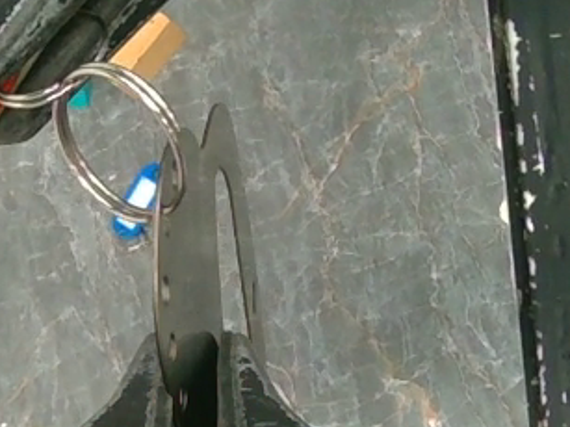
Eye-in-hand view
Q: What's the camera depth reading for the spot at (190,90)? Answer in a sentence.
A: It's roughly 48.0 centimeters from the lens.
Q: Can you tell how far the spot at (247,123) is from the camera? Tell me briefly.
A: Maybe 46.2 centimeters.
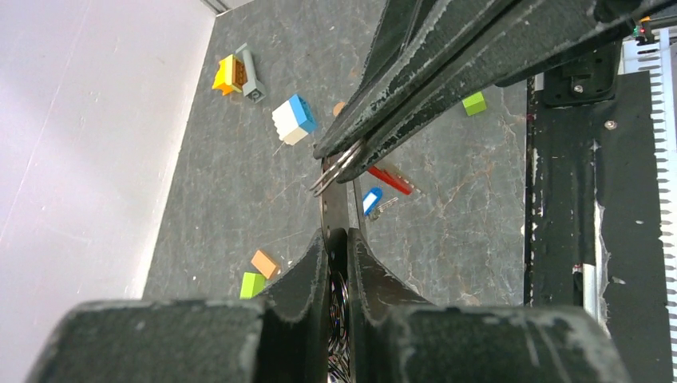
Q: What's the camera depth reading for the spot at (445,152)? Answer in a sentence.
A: It's roughly 46.7 centimeters from the lens.
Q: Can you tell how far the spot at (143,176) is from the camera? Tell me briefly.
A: Maybe 74.1 centimeters.
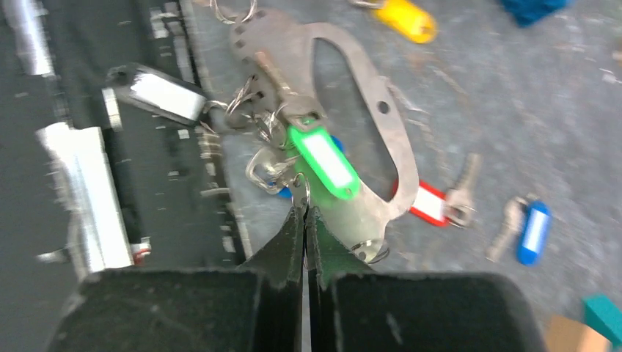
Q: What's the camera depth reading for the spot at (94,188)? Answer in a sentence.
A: It's roughly 14.9 centimeters from the lens.
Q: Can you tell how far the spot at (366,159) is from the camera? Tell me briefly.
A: Maybe 19.6 centimeters.
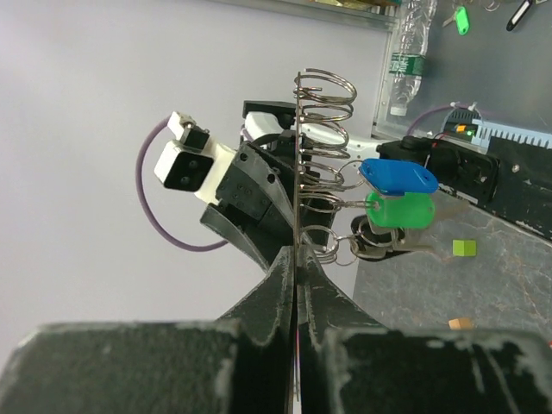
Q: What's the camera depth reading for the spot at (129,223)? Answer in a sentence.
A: It's roughly 84.2 centimeters from the lens.
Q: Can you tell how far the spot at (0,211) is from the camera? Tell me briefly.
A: Maybe 77.6 centimeters.
